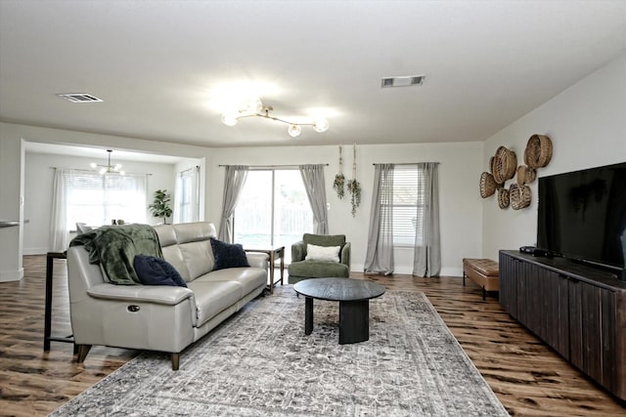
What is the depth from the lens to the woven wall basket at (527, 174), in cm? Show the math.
Opposite edges: (516, 174), (536, 174)
Physical size across the view ≈ 25.8 cm
Apparent size = 536 - 516 = 20 px
Focal length ≈ 320 px
Distance = focal length * physical size / apparent size = 320 * 25.8 / 20 = 412.8 cm
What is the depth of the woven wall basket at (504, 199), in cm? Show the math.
Opposite edges: (502, 187), (503, 209)
Physical size across the view ≈ 33.0 cm
Apparent size = sqrt((503 - 502)^2 + (209 - 187)^2) = 22 px
Distance = focal length * physical size / apparent size = 320 * 33.0 / 22 = 480.0 cm
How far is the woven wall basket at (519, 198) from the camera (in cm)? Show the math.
Opposite edges: (517, 183), (517, 210)
Physical size across the view ≈ 34.6 cm
Apparent size = 210 - 183 = 27 px
Distance = focal length * physical size / apparent size = 320 * 34.6 / 27 = 410.1 cm
